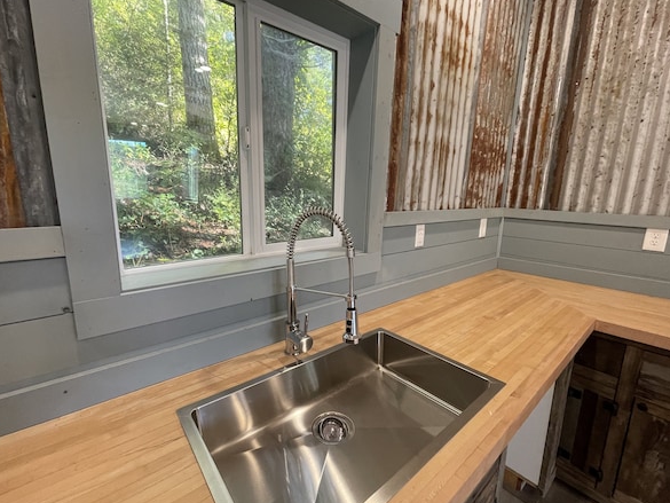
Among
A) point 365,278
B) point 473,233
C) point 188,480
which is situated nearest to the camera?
point 188,480

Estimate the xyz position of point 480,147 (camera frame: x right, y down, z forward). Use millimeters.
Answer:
(837, -600, 1749)

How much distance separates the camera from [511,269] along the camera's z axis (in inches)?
81.5

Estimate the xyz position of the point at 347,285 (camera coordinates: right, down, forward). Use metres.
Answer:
(0.05, 0.14, 1.19)

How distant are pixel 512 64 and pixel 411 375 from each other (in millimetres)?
1923

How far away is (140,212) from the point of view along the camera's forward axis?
856mm

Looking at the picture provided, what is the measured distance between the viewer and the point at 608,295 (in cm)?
158

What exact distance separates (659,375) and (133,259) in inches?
74.0

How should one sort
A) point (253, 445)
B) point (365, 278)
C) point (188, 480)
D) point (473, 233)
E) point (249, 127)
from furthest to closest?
point (473, 233)
point (365, 278)
point (249, 127)
point (253, 445)
point (188, 480)

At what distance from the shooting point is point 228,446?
0.74 metres

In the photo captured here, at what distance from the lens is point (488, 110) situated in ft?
5.71

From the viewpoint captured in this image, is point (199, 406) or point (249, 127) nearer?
point (199, 406)

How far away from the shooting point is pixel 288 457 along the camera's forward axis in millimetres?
737

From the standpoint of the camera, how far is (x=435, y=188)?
5.01 ft

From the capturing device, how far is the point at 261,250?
1.12 m

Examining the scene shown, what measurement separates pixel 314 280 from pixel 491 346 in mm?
633

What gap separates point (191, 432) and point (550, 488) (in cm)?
174

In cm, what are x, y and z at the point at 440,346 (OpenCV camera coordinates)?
(35, 32, 101)

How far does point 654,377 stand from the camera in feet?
3.81

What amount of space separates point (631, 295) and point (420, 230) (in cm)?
118

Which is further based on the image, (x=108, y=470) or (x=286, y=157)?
(x=286, y=157)

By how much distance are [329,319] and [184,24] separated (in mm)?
1046

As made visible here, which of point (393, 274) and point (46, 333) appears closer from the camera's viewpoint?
point (46, 333)
